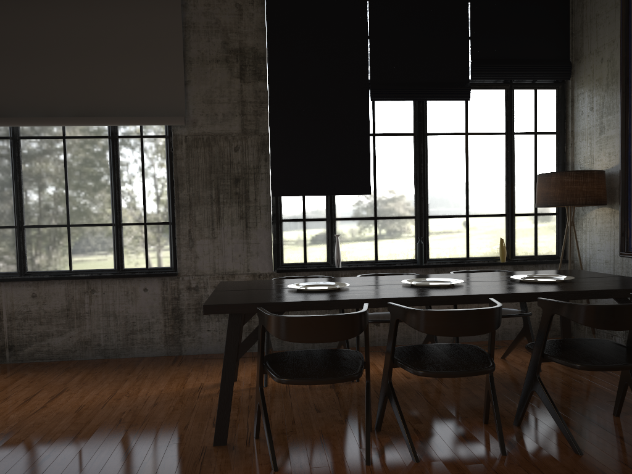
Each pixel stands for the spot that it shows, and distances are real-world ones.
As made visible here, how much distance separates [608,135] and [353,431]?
4619 millimetres

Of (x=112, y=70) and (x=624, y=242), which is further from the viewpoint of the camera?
(x=112, y=70)

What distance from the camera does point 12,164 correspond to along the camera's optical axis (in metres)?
6.38

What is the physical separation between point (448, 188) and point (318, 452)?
4.24 m

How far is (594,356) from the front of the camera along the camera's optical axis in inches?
149

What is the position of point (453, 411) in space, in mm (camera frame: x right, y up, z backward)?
(1112, -1269, -4431)

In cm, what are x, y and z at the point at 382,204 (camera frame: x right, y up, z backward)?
(83, 63, -686)

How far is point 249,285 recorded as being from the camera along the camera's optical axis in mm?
4972

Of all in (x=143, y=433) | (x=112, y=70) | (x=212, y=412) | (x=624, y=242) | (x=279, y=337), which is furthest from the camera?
(x=112, y=70)

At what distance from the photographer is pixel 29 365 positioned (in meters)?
6.29

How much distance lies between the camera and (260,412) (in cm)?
385

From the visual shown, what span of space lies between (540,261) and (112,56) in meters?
5.75

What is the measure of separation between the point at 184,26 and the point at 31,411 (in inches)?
176

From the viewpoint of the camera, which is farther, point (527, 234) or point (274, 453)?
point (527, 234)

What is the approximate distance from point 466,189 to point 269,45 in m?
3.00

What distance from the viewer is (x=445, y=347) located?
13.4 ft

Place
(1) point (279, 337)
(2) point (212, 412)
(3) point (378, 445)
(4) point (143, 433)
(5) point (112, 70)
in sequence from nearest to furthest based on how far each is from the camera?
(1) point (279, 337) < (3) point (378, 445) < (4) point (143, 433) < (2) point (212, 412) < (5) point (112, 70)

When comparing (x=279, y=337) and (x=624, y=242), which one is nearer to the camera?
(x=279, y=337)

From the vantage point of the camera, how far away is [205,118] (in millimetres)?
6487

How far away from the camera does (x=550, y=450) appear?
11.9 feet

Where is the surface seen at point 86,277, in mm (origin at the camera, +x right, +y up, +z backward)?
(-2689, -266, -6398)

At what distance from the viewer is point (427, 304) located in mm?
3958

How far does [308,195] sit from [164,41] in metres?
2.45
